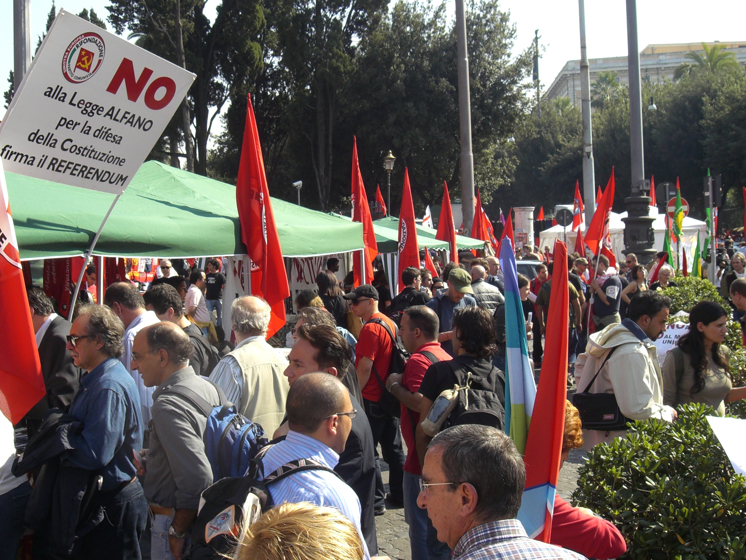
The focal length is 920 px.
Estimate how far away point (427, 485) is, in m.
1.809
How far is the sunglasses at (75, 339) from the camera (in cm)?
353.0
